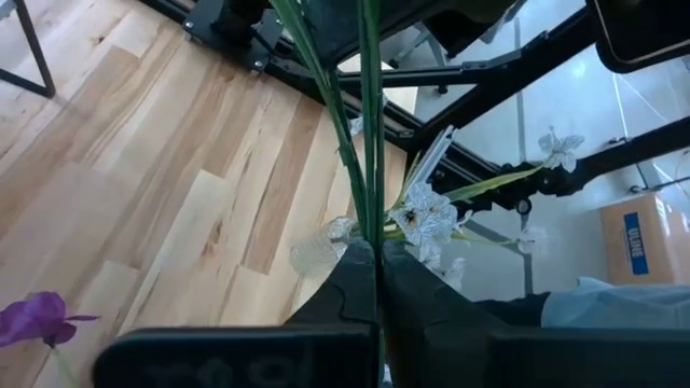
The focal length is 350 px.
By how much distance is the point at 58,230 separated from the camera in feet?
1.185

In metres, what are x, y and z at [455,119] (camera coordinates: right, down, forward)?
(0.176, -0.126, 0.566)

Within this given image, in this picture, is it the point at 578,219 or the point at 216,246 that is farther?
the point at 578,219

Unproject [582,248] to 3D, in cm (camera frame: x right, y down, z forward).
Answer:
(160.7, 35.3, 235.8)

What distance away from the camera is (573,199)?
2.524m

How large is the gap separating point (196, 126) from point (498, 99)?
43.2cm

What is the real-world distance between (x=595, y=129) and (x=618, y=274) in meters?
1.601

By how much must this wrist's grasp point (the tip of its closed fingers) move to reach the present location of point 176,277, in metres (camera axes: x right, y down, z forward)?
(-0.208, 0.075, 0.292)

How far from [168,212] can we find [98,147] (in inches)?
4.33

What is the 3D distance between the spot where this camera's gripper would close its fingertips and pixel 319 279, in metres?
0.396

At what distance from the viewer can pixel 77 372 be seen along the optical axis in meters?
0.332

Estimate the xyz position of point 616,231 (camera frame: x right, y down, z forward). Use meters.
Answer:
(1.893, 0.242, 2.428)

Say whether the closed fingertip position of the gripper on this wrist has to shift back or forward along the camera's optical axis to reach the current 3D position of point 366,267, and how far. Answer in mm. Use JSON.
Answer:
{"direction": "back", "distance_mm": 26}

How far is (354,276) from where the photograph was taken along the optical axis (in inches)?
3.10

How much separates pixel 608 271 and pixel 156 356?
2.980m

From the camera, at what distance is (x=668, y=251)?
6.996ft

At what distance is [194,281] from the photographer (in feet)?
1.345

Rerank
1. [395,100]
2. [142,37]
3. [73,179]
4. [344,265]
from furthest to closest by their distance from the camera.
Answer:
[395,100] → [142,37] → [73,179] → [344,265]

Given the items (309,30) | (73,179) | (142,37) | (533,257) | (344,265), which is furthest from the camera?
(533,257)

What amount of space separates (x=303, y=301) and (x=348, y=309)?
426 millimetres

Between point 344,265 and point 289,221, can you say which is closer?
point 344,265

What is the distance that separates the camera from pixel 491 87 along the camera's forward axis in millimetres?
499

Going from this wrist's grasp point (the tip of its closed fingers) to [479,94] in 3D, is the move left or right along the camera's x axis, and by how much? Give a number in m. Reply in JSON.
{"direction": "right", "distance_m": 0.185}

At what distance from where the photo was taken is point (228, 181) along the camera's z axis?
1.549 ft

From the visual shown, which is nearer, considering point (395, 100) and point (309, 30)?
point (309, 30)

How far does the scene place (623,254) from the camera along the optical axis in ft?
7.624

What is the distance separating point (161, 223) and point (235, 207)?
0.299 ft
